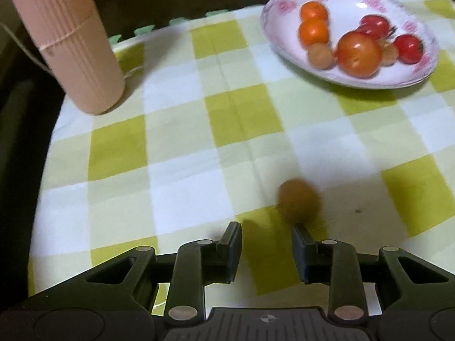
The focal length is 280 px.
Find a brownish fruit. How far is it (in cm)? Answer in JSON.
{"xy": [298, 199], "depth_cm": 18.9}
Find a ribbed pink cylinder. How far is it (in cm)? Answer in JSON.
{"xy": [64, 31], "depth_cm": 15.1}
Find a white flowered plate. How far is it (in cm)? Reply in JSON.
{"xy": [348, 2], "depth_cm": 29.9}
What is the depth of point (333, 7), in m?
0.300
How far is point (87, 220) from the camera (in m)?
0.184
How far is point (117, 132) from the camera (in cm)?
22.7
